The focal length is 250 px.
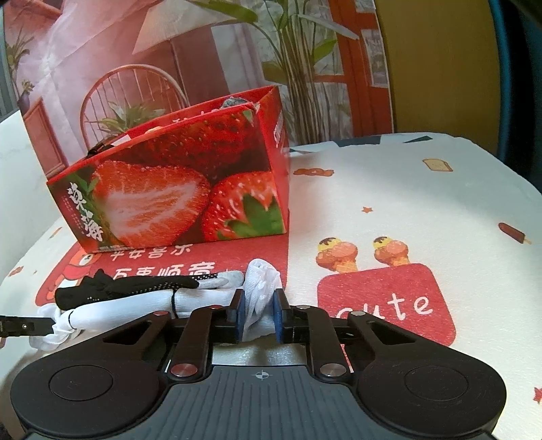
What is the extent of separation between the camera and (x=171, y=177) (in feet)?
0.74

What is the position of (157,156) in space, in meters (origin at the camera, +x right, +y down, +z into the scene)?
(-0.095, -0.074, 0.213)

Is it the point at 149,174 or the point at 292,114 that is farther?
the point at 292,114

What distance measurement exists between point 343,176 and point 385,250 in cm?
15.4

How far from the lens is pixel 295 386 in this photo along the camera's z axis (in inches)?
2.04

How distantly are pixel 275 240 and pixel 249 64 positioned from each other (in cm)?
48.7

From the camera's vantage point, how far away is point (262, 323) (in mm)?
132

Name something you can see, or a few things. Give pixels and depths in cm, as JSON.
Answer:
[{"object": "box", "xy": [176, 190], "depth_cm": 23.3}]

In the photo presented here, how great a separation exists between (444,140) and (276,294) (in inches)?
18.10

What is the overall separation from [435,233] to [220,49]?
0.59 meters

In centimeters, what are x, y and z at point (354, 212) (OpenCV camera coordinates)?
(10.0, -2.5, 25.3)

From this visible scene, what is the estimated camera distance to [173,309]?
15.1 cm

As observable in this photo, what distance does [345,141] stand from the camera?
453 mm

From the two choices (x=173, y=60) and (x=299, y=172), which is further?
(x=173, y=60)

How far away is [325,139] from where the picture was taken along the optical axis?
0.59 metres

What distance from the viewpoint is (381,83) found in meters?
0.47

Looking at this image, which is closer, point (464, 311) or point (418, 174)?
point (464, 311)

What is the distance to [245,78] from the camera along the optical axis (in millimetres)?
526
